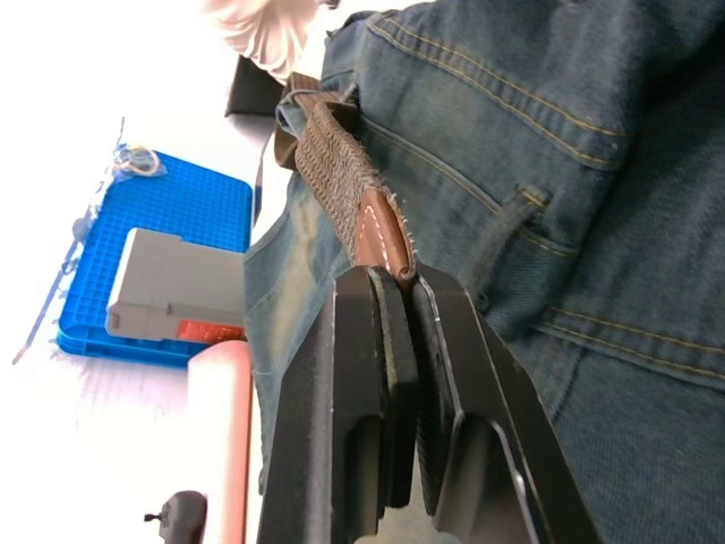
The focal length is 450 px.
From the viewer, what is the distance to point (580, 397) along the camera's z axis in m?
0.133

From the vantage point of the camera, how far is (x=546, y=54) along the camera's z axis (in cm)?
15.4

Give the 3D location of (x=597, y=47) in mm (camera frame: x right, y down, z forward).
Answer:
(71, -67, 131)

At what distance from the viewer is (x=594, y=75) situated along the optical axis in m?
0.131

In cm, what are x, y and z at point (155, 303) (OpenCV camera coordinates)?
(-23.5, 3.6, 51.0)

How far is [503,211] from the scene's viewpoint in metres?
0.157

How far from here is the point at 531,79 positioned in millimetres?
155

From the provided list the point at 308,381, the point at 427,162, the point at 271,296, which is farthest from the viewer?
the point at 271,296

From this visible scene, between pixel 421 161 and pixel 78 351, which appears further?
pixel 78 351

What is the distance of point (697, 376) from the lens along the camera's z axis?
0.108m

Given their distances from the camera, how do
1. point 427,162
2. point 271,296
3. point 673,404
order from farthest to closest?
1. point 271,296
2. point 427,162
3. point 673,404

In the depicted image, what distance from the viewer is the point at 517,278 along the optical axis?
0.149 meters

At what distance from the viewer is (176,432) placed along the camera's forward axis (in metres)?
0.605

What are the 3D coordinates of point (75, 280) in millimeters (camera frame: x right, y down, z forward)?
(-356, 11, 551)

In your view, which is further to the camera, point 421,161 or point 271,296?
point 271,296

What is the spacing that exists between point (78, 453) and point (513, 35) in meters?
0.640

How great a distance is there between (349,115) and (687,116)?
0.489 feet

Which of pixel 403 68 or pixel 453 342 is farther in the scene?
pixel 403 68

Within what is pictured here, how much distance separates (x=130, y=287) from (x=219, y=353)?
0.406 ft

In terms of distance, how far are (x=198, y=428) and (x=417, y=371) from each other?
1.539 feet

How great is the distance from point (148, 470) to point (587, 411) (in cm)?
59.3

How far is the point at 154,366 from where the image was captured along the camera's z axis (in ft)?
2.082

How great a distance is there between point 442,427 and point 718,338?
8.6 centimetres
